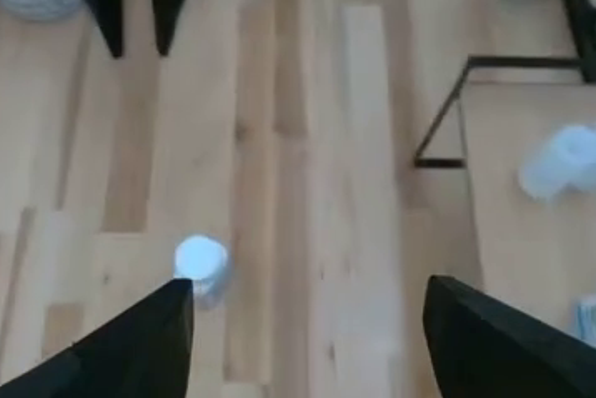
**Which way does the chunky white bottle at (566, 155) need to move, left or right, to be horizontally centred in the photo?**
left

**Can you confirm whether the chunky white bottle is narrower than 60 mm?**
yes

